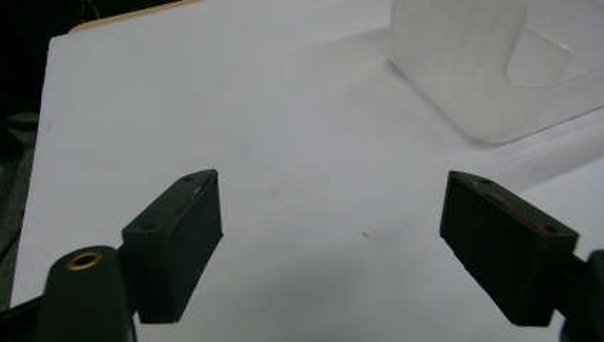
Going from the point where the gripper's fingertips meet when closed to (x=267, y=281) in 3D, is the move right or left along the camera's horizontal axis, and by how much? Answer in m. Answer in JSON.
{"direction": "left", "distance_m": 0.028}

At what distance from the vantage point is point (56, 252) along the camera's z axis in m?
0.174

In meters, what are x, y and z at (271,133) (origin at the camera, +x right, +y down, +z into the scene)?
(-0.022, -0.028, 0.226)

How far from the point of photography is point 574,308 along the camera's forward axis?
6.2 centimetres

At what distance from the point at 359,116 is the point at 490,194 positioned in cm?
15.7

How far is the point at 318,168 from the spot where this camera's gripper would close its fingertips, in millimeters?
90

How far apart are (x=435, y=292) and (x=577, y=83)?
0.144m

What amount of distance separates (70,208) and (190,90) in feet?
0.414

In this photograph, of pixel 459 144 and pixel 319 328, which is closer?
pixel 319 328

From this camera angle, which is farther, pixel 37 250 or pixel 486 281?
pixel 37 250

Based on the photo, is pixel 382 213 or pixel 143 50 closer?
pixel 382 213

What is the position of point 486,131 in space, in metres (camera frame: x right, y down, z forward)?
(0.119, -0.025, 0.198)

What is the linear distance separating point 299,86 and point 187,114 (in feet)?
0.308

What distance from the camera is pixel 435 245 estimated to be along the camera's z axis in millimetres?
166

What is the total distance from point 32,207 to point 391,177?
8.98 inches

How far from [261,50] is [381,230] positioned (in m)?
0.211

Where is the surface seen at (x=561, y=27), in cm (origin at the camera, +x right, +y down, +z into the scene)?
(18.5, -10.2, 21.9)

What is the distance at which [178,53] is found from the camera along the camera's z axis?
0.302 m

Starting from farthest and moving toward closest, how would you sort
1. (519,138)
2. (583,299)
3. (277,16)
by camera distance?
(277,16)
(519,138)
(583,299)

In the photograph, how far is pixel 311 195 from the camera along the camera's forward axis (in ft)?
0.623

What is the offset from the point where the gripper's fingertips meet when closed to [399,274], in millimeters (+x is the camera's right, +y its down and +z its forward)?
(40, 45, 43)

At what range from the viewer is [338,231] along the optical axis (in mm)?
174

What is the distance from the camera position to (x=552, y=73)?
175 millimetres

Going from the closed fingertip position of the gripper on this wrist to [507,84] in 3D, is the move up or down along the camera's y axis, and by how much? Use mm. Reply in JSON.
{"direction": "up", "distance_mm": 54}

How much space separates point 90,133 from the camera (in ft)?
0.773

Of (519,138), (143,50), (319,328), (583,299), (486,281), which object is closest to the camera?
(583,299)

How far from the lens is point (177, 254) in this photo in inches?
2.77
